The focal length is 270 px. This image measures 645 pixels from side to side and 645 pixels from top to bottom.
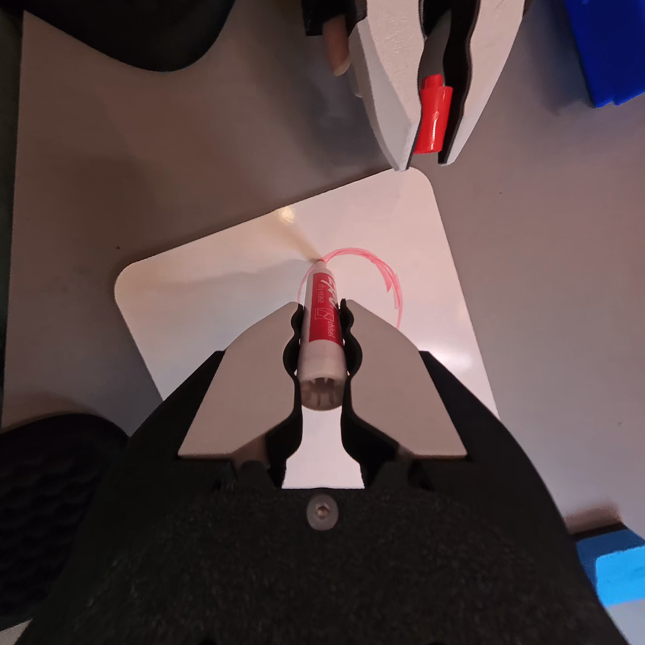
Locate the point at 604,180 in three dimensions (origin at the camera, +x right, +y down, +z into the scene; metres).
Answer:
(0.207, -0.104, 0.198)

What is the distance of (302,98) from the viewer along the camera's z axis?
0.18 meters

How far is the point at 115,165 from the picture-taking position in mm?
176

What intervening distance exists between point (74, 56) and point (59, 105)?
1.22 inches

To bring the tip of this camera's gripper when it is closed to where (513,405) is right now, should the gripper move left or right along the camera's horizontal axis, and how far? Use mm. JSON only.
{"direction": "right", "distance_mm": 151}

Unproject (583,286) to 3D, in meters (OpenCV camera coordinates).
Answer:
(0.199, -0.028, 0.206)

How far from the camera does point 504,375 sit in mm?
210

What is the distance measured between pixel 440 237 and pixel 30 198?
275 millimetres

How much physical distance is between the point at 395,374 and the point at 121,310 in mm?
191

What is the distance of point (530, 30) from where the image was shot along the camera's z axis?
18.3cm

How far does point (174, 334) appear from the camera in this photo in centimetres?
19.0

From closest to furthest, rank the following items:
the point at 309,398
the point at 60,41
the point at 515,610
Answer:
the point at 515,610 < the point at 309,398 < the point at 60,41

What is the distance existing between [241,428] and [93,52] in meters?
0.25

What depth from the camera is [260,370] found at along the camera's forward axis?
8.6cm

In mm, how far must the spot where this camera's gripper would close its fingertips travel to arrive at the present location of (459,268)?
119

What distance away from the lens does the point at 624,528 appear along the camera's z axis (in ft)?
0.76

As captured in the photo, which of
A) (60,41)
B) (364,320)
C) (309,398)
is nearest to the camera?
(309,398)

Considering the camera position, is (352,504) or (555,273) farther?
(555,273)

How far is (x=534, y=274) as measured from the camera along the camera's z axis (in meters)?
0.20

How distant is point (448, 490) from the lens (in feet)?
0.18

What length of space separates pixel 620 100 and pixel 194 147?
266mm

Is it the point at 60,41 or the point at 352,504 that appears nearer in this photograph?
the point at 352,504

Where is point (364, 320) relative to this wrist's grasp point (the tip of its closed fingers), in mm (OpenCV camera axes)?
(18, 8, -33)

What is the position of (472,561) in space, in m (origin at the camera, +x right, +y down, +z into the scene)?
(0.024, 0.038, 0.044)

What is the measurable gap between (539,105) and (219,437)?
11.04 inches

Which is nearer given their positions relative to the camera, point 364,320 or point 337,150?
point 364,320

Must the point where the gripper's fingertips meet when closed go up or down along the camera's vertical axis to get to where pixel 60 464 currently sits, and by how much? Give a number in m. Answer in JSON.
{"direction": "down", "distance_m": 0.100}
